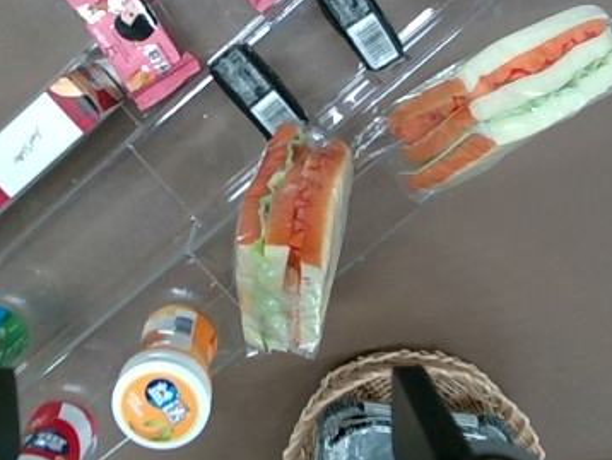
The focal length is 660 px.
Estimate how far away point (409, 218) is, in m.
0.579
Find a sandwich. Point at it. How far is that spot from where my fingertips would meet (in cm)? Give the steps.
Where the fingertips would meet: at (210, 374), depth: about 15.5 cm
Sandwich: at (520, 94), depth: about 32.4 cm
Forward = object depth - fingertip depth = 32.4 - 15.5 = 16.9 cm
Right of the fingertips: about 14.2 cm
Down from the fingertips: about -7.9 cm
Distance = sqrt(forward^2 + right^2 + down^2) = sqrt(16.9^2 + 14.2^2 + (-7.9)^2) = 23.4 cm
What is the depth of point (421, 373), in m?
0.132
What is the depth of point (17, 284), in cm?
59.9
